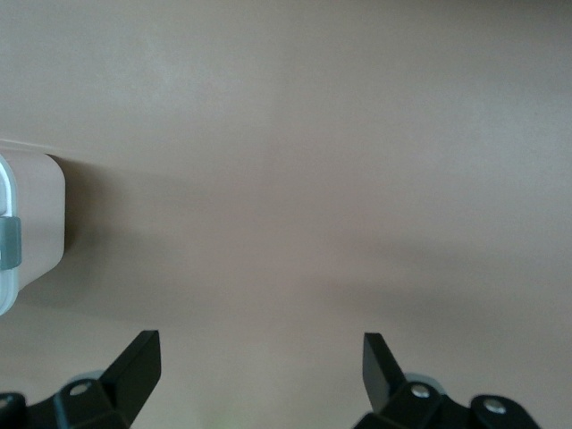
**Question:** Determine whether the surface at (x=41, y=299) or the surface at (x=15, y=245) is closer to the camera.
**Answer:** The surface at (x=15, y=245).

**Question:** Estimate, in the real 3D scene, the distance from the surface at (x=41, y=299) to the surface at (x=506, y=276). I need it in metres.
**Answer:** 0.780 m.

**Question:** How far does the surface at (x=180, y=245) lie from the point of view of this shot? I need it in metres.
**Answer:** 0.562 m.

